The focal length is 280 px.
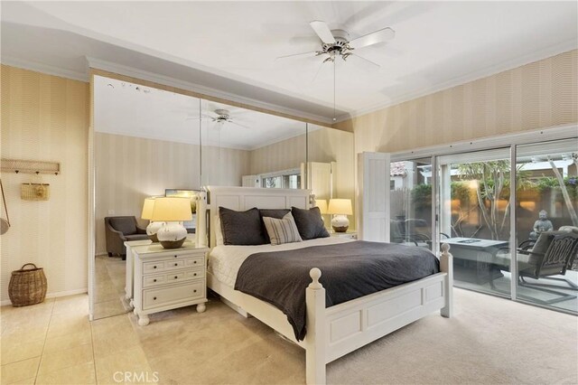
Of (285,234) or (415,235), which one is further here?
(415,235)

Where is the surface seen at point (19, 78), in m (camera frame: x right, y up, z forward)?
(-3.17, 1.34, 3.34)

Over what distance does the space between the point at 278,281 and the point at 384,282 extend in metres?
0.91

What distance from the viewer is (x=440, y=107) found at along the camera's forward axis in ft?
13.7

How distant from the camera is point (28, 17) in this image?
2.57 metres

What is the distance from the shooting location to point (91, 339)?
2520 mm

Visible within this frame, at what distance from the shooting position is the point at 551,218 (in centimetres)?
339

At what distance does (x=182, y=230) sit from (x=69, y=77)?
250 cm

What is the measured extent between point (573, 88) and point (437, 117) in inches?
56.6

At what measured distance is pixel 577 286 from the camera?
3.27m

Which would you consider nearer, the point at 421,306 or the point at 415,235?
the point at 421,306

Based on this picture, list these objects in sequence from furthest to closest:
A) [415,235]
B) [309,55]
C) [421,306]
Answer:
[415,235] → [309,55] → [421,306]

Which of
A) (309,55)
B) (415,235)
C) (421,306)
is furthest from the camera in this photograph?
(415,235)

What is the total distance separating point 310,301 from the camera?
1.94 metres

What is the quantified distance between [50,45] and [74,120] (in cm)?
95

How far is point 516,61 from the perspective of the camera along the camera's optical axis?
339cm

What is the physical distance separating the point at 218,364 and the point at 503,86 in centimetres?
437

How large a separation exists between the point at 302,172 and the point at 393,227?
194 cm

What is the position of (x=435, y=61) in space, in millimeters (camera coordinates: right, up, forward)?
(1798, 1599, 3486)

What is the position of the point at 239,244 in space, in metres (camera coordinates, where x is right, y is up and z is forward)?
(-0.58, -0.61, 3.36)

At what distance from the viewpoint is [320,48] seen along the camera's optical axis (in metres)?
3.16

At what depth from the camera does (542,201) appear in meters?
3.45

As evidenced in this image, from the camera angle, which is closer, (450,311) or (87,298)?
(450,311)
